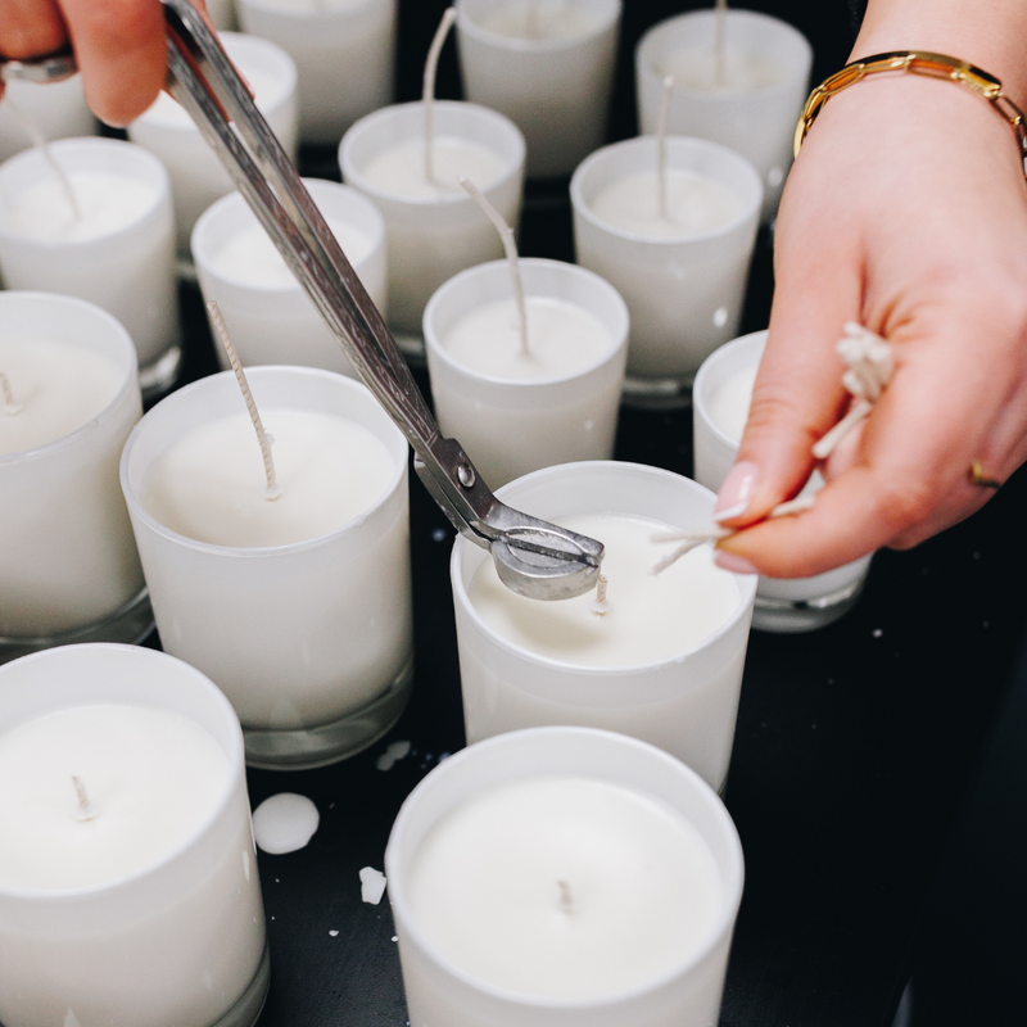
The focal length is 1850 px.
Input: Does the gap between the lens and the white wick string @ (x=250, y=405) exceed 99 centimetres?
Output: Nope
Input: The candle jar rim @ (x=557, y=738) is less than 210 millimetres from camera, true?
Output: Nope
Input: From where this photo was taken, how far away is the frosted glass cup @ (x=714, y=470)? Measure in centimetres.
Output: 56.6 centimetres
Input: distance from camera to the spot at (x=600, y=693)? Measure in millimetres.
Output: 460 millimetres
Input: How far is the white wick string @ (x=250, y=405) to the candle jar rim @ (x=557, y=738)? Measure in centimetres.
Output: 13.0 centimetres
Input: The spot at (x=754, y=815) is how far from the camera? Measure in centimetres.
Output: 52.3 centimetres
